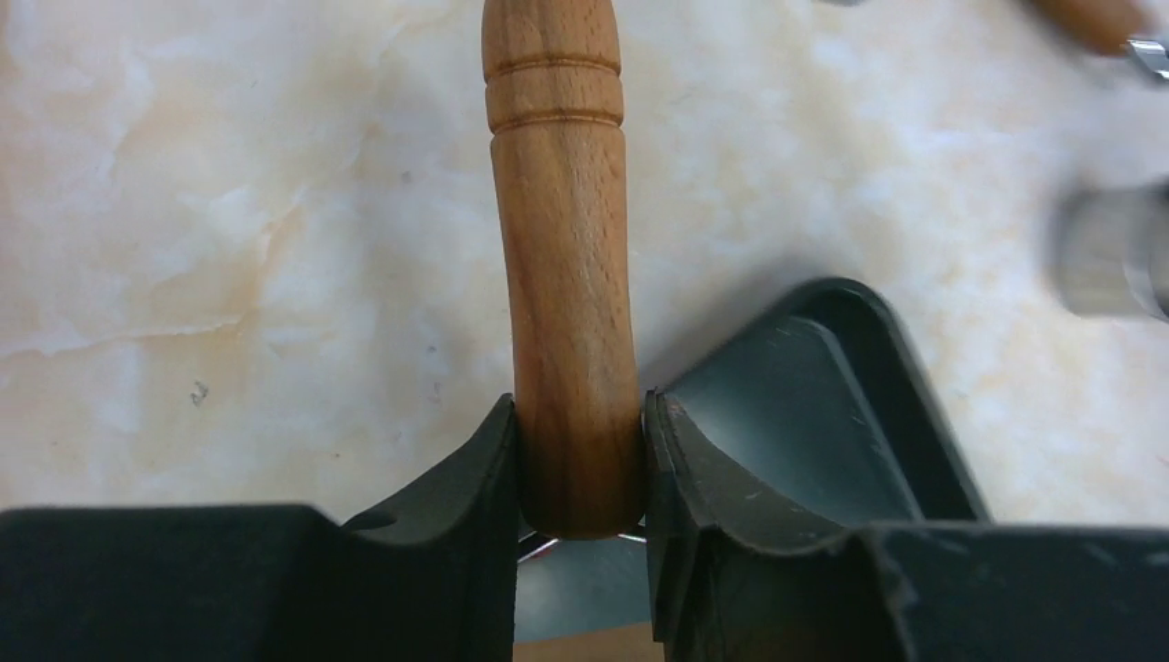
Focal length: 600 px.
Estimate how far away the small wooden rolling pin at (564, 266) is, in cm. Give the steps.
Real span ≈ 2.4 cm
Edge pixels: (507, 271), (627, 262)
Apparent span = √((627 − 507)² + (271 − 262)²) = 120 px
Distance from the camera = focal length × real span ÷ apparent span = 600 × 2.4 ÷ 120 = 12.0 cm
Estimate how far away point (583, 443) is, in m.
0.119
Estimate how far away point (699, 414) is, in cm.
22.8
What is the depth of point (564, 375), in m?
0.117
